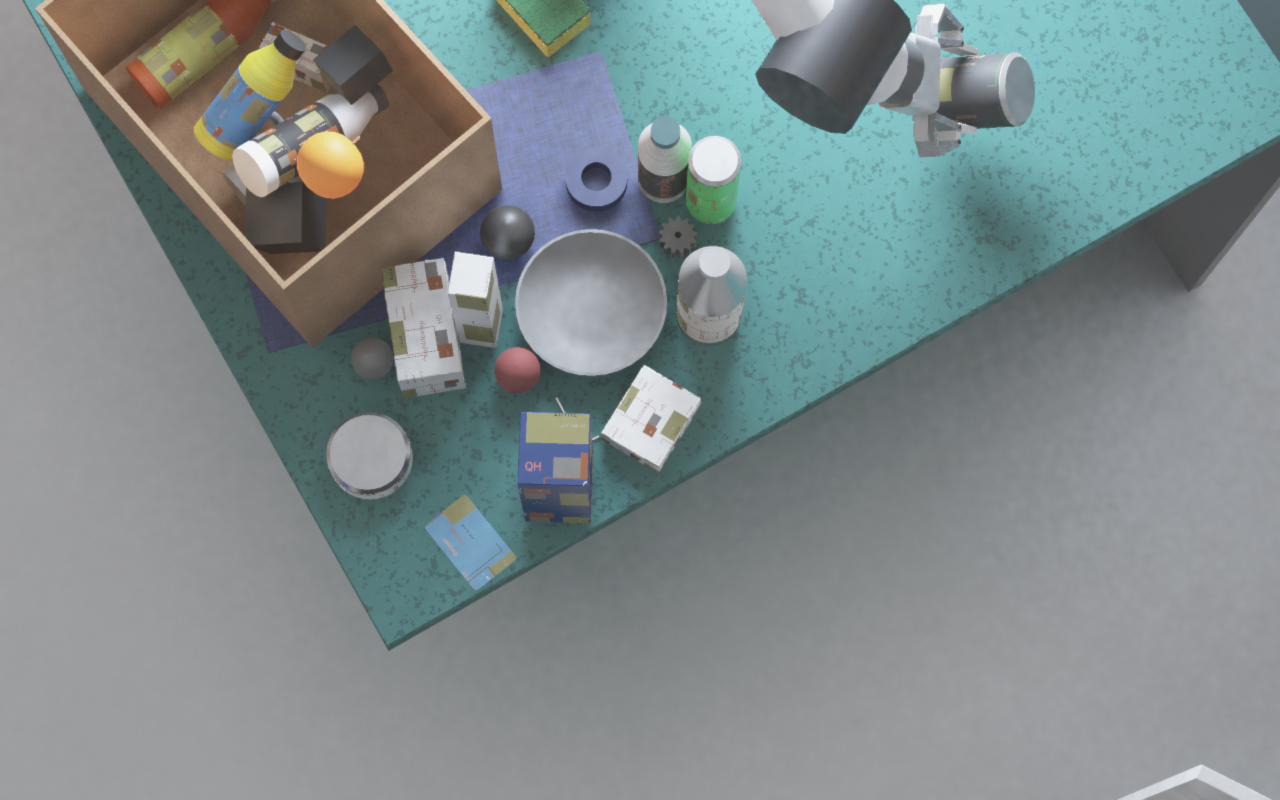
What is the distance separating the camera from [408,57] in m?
2.529

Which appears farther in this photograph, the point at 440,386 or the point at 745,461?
the point at 745,461

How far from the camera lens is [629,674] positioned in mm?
3185

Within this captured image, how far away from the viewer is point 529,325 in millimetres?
2591

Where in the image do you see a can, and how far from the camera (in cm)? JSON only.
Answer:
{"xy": [987, 90], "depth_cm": 251.2}

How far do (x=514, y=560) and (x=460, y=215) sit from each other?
0.363 metres

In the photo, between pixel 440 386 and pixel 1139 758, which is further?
pixel 1139 758

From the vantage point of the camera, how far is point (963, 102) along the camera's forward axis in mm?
2531

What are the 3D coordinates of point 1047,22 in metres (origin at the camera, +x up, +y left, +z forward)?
(0.404, -0.436, 2.694)

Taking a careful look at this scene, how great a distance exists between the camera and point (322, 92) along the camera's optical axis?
2.668m

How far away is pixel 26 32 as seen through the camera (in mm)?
3383

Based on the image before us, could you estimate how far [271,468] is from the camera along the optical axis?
324.5 cm

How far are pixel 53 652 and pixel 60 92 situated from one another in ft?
2.466

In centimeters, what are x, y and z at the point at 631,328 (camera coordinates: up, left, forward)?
(7.4, 0.9, 260.5)

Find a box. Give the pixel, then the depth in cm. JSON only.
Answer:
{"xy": [555, 467], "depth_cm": 238.4}

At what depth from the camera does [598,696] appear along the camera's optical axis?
3.178 meters

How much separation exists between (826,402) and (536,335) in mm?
764

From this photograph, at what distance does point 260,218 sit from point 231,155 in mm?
75

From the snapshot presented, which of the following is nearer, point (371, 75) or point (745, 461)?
point (371, 75)
